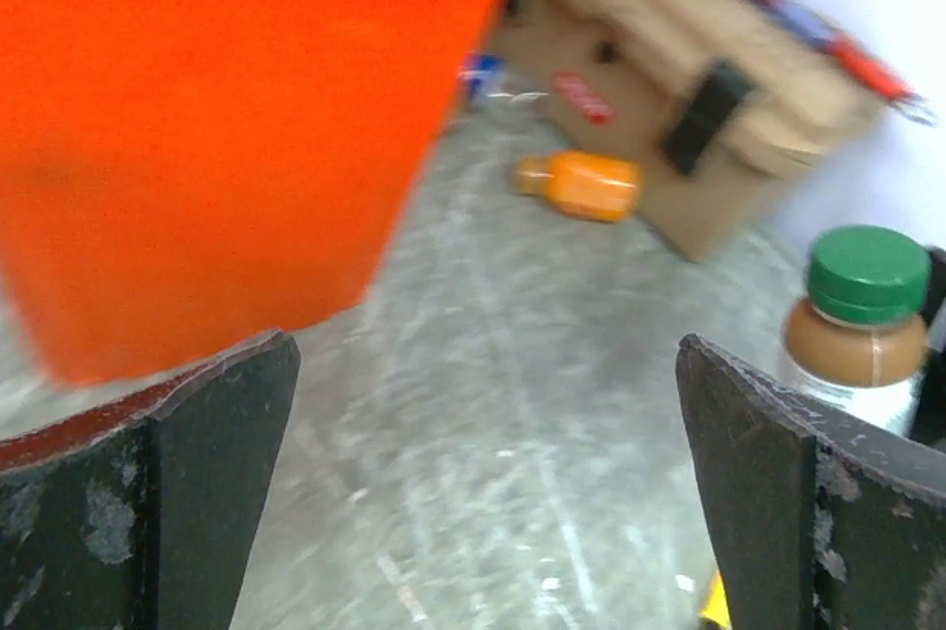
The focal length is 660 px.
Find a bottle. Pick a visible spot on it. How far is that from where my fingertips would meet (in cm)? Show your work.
Where the fingertips would meet: at (483, 345), depth ~ 14.9 cm
Bottle: at (856, 328), depth ~ 24.1 cm
Ahead = object depth - fingertip depth = 24.1 - 14.9 = 9.2 cm
Right of the fingertips ~ 13.3 cm
Down from the fingertips ~ 0.5 cm
Straight-line distance = sqrt(ahead**2 + right**2 + down**2) = sqrt(9.2**2 + 13.3**2 + 0.5**2) = 16.2 cm
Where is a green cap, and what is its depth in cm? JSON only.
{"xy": [870, 264], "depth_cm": 23.7}
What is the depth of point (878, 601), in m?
0.068
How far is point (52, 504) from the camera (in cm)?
7.1
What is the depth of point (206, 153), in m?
0.325
